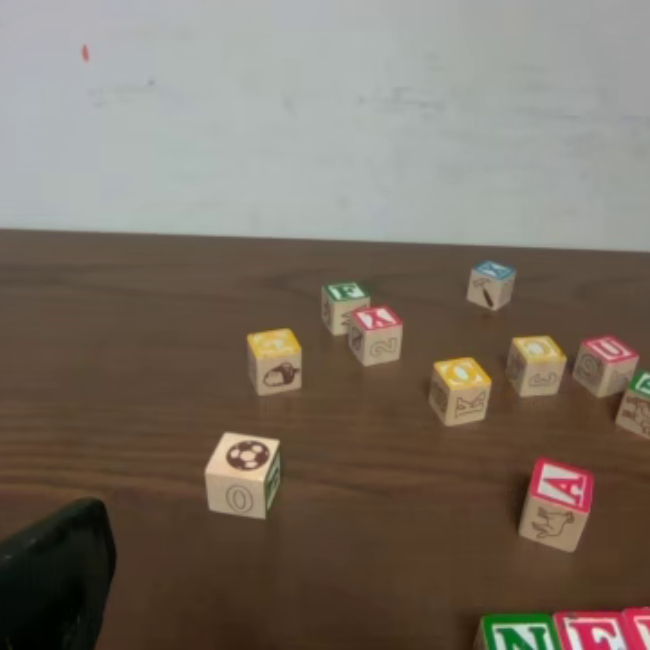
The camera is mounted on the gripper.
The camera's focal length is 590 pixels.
<question>Would a depth camera at this viewpoint give the block at (x=241, y=472) a greater depth reading than the red-faced cube at (x=374, y=322)?</question>
<answer>No.</answer>
<question>Discarding the one that sits lower in the picture, which of the block at (x=241, y=472) or the red-faced cube at (x=374, y=322) is kept?</question>
<answer>The red-faced cube.</answer>
<question>A shout from the camera bounces off each object. Which of the red-faced cube at (x=374, y=322) or the block at (x=241, y=472) sends its echo back quicker?</question>
<answer>The block.</answer>
<question>If the block at (x=241, y=472) and the red-faced cube at (x=374, y=322) exchange spots in this image, where does the red-faced cube at (x=374, y=322) sit relative to the block at (x=241, y=472), right or left?</question>
<answer>Left.</answer>
<question>Packing a shelf left to right in the order shown in the photo, does the red-faced cube at (x=374, y=322) go in before or after the block at (x=241, y=472)?</question>
<answer>After.</answer>
